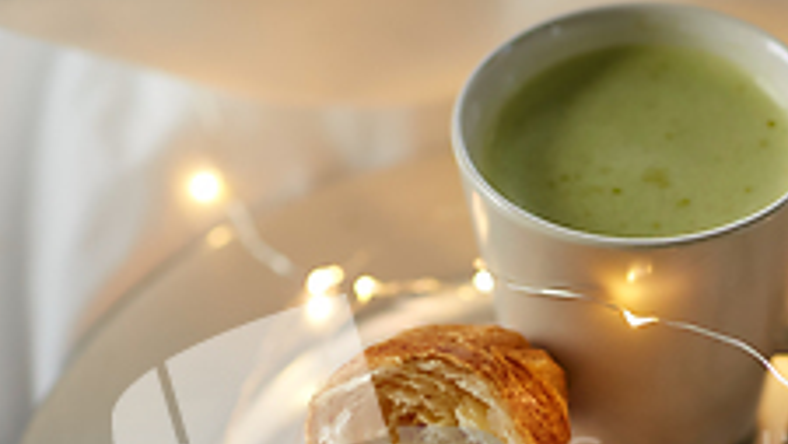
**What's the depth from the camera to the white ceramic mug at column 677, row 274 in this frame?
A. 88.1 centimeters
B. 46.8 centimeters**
B

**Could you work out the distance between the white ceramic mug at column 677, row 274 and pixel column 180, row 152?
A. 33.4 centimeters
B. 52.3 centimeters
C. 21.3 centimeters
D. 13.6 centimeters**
C

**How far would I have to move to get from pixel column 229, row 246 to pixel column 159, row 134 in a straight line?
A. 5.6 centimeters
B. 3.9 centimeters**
A

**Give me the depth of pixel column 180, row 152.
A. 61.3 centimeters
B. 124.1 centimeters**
A

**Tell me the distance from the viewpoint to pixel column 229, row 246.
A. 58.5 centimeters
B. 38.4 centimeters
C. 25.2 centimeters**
A

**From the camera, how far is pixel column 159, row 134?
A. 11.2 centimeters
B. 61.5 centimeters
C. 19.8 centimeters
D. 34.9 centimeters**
B

